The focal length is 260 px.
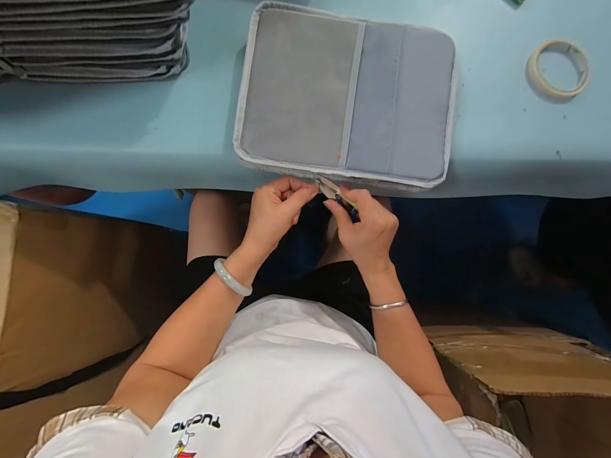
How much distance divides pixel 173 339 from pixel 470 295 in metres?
1.087

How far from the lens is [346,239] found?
0.370m

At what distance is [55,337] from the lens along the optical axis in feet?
1.413

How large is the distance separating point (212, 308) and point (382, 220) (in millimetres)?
250

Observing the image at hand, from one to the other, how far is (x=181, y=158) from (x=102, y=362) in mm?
449

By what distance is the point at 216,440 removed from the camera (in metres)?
0.182

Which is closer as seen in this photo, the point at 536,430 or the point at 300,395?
the point at 300,395

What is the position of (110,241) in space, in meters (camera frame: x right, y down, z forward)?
(-0.406, 0.026, 0.544)

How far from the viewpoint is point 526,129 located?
39.2cm

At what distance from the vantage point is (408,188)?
14.88 inches

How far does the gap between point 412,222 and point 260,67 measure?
1.060 meters

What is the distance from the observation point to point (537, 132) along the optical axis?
1.274ft

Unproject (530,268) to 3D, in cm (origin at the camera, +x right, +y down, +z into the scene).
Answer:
(78.7, 13.7, 91.7)

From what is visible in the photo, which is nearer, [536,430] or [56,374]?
[56,374]

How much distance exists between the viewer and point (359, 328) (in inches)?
18.23

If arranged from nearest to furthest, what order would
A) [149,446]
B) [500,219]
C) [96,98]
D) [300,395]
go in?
1. [149,446]
2. [300,395]
3. [96,98]
4. [500,219]

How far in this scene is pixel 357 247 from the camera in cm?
36.4

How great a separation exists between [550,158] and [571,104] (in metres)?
0.086

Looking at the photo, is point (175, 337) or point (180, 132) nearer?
point (175, 337)

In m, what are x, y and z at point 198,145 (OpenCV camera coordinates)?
(-0.151, -0.118, 0.367)

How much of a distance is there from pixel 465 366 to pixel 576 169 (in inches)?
14.14

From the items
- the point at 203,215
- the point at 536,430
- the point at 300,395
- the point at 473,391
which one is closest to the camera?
the point at 300,395

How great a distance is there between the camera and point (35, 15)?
27.3 centimetres
